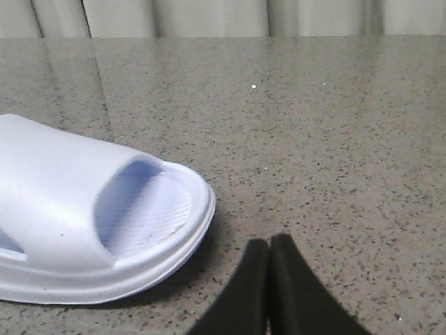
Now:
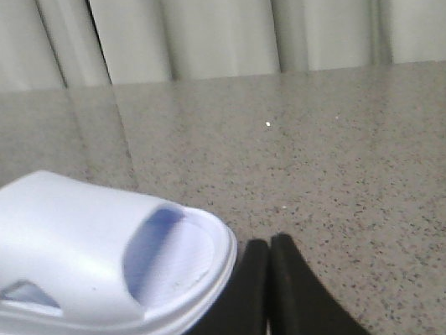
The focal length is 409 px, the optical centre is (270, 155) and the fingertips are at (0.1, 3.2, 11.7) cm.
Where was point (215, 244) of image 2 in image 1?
[192, 199]
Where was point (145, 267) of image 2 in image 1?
[118, 218]
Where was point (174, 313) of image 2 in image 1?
[147, 263]
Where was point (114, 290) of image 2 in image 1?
[83, 238]
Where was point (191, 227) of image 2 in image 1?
[169, 182]
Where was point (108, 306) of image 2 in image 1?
[76, 254]
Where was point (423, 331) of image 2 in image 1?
[398, 293]
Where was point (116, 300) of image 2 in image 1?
[85, 247]
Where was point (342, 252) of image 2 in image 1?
[322, 214]
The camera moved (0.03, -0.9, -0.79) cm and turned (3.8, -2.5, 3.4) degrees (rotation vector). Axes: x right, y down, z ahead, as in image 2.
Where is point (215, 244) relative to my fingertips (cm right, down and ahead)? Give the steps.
In image 1: (192, 199)
Lens distortion: small
With the camera's turn undone = (192, 199) rotated by (-3.8, 2.5, -3.4) degrees = (213, 230)
Parallax in y = 230 - 244 = -14 px
Pixels from centre = 230 - 155 = 75 px
Depth = (focal length * move down - pixels from centre * move ahead) / parallax = (409 * (-0.9) - 75 * (-0.79)) / (-14) = (-368.1 - (-59.25)) / (-14) = -308.85 / (-14) = 22.1 cm
Right of the camera = (x - centre x) * depth / focal length = (215 - 270) * 22.1 / 409 = -3.0 cm
Down from the camera = (y - centre y) * depth / focal length = (244 - 155) * 22.1 / 409 = 4.8 cm
From the fingertips = (right, down, depth) - fingertips = (-3.0, 4.8, 22.1) - (0.1, 3.2, 11.7) = (-3.1, 1.6, 10.4) cm
Between the fingers? no
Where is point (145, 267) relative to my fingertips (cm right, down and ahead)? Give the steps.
In image 1: (118, 218)
Lens distortion: small
With the camera's turn undone = (118, 218) rotated by (-3.8, 2.5, -3.4) degrees = (141, 253)
Parallax in y = 253 - 267 = -14 px
Pixels from centre = 253 - 155 = 98 px
Depth = (focal length * move down - pixels from centre * move ahead) / parallax = (409 * (-0.9) - 98 * (-0.79)) / (-14) = (-368.1 - (-77.42)) / (-14) = -290.68 / (-14) = 20.8 cm
Right of the camera = (x - centre x) * depth / focal length = (145 - 270) * 20.8 / 409 = -6.4 cm
Down from the camera = (y - centre y) * depth / focal length = (267 - 155) * 20.8 / 409 = 5.7 cm
From the fingertips = (right, down, depth) - fingertips = (-6.4, 5.7, 20.8) - (0.1, 3.2, 11.7) = (-6.5, 2.5, 9.1) cm
Between the fingers? no
